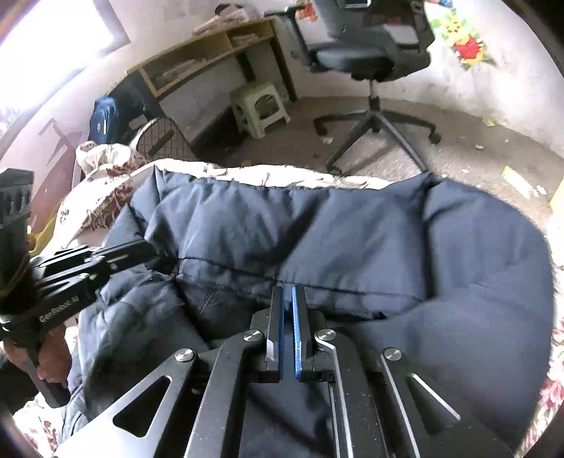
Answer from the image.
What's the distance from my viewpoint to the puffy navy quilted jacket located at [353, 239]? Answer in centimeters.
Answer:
Somewhere near 13.2 centimeters.
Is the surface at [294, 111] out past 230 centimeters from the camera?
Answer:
No.
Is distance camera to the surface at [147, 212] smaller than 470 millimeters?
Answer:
Yes.
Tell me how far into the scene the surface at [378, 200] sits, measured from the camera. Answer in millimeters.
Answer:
Roughly 136 millimeters.
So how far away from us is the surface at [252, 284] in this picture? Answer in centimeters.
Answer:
Maybe 15.1 centimeters.
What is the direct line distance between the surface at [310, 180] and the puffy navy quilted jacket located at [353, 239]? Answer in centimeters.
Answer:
It's about 14.0 centimeters.
